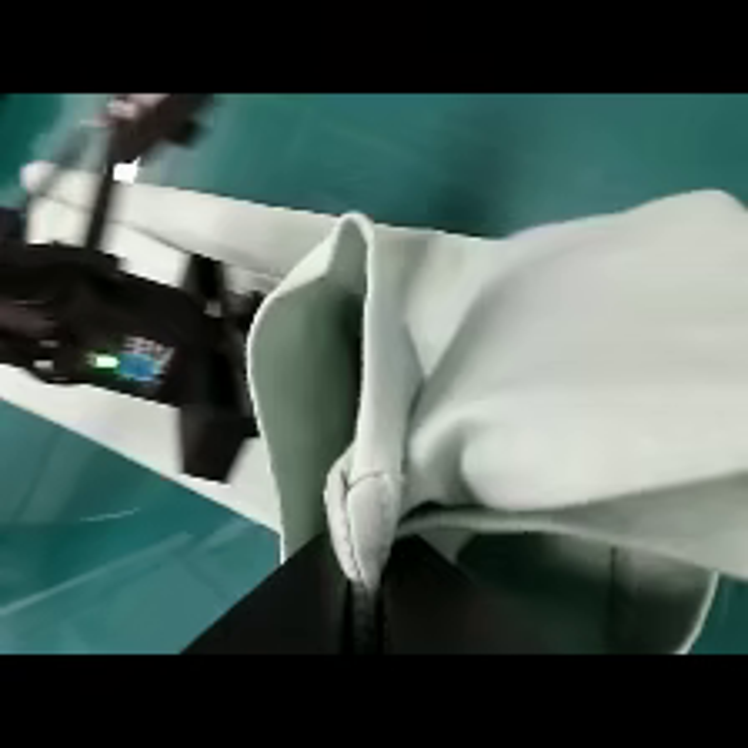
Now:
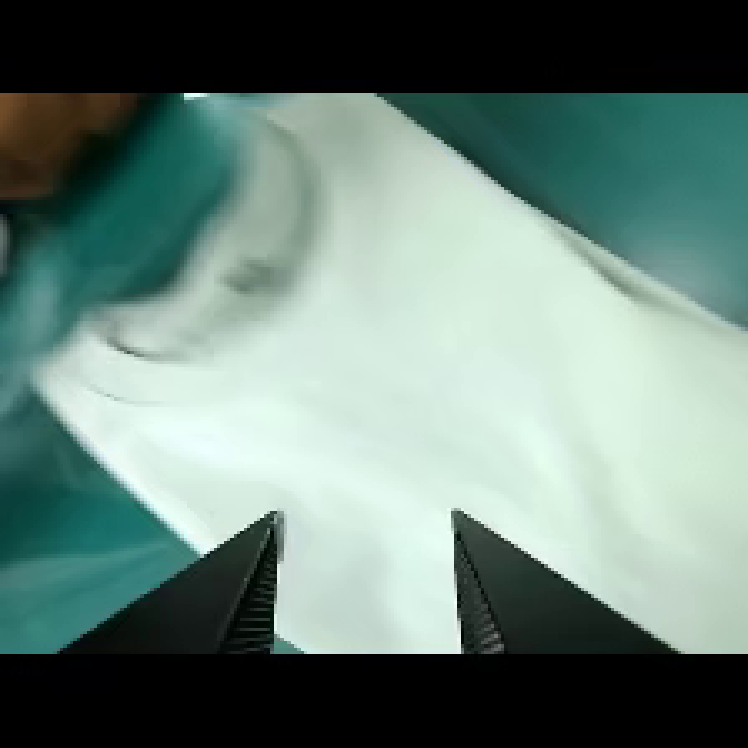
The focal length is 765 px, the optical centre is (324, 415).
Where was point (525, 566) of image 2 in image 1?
on the gripper
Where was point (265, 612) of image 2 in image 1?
on the gripper
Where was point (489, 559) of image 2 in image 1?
on the gripper
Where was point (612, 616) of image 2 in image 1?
on the gripper
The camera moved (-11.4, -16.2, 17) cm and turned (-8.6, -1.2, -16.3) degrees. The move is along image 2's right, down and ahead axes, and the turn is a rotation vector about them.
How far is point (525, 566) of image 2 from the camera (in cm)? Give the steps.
In image 1: it moves with the camera, so can't triangulate
Depth ≈ 13.5 cm
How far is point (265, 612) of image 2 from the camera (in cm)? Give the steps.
In image 1: it moves with the camera, so can't triangulate
Depth ≈ 15.0 cm
